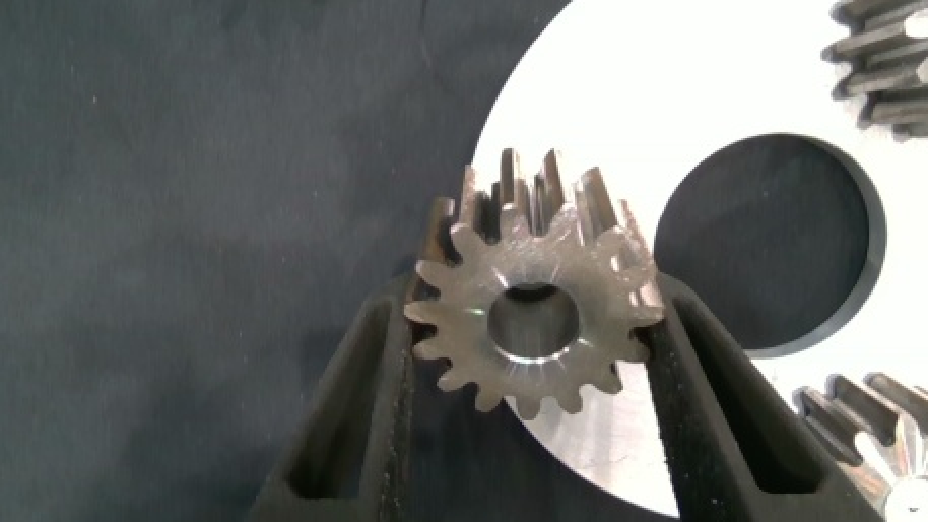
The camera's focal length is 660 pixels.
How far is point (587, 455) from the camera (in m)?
0.163
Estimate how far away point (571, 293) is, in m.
0.104
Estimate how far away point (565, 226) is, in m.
0.100
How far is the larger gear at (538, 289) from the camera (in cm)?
11.9
